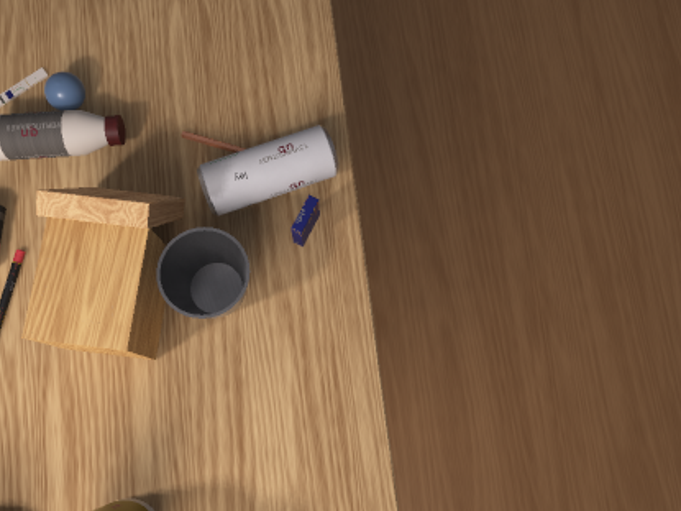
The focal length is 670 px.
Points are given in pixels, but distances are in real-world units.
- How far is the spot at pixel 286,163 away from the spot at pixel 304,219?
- 6.0 cm.
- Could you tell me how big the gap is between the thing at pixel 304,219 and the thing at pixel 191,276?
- 5.2 cm.
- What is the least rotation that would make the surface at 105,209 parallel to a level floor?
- 20°.
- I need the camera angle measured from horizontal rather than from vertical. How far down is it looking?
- 77°.
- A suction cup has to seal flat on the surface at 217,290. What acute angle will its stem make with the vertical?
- 0°.
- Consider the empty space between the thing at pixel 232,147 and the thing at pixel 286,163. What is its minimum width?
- 1.3 cm.
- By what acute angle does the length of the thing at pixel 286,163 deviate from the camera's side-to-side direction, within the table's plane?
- 20°.
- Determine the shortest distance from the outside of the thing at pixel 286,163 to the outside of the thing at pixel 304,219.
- 1.9 cm.
